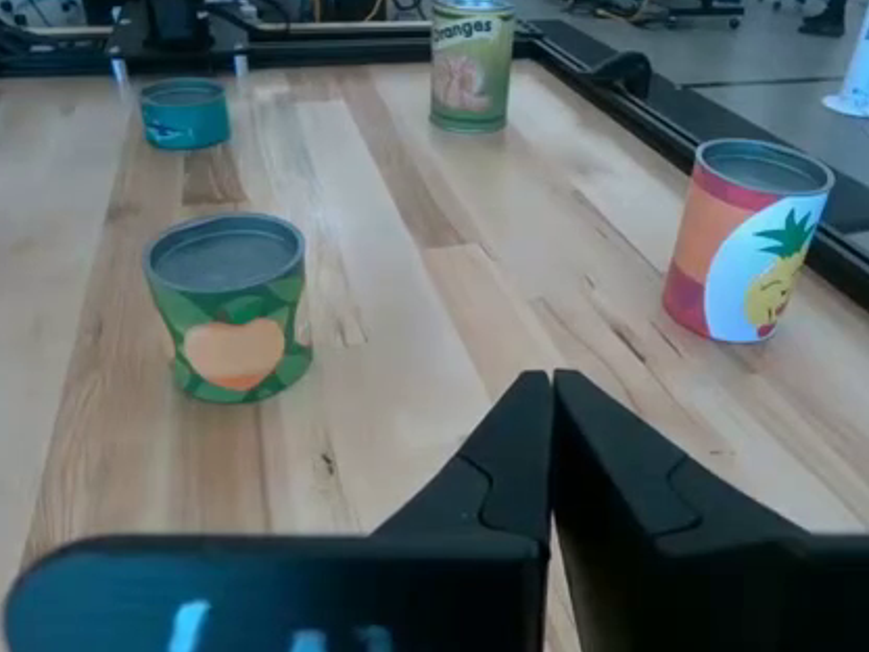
the small blue can at [186, 118]_width: 0.059 m
viewer distance to the small blue can at [186, 118]: 0.496 m
